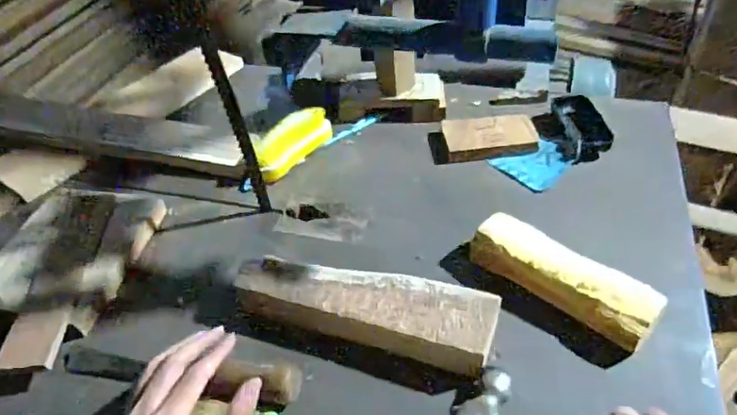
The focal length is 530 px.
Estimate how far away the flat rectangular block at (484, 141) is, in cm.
70.1
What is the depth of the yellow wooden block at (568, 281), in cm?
51.5
